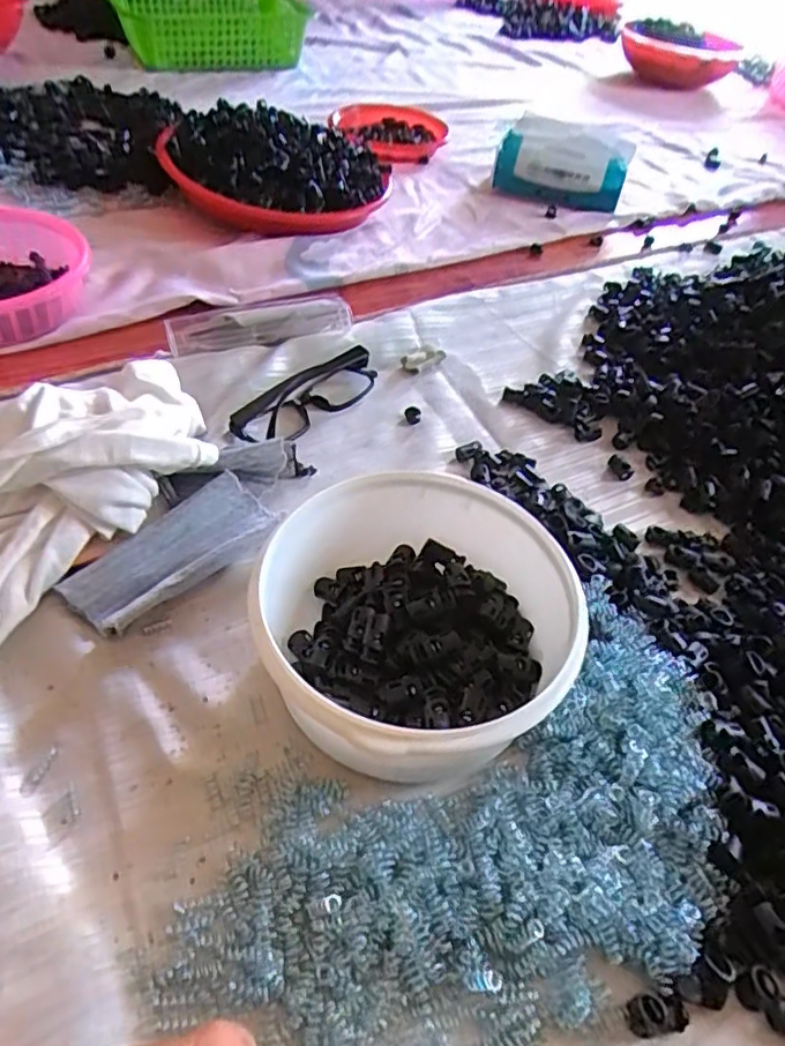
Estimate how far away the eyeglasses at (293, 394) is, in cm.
53.3
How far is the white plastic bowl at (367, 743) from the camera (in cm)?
35.3
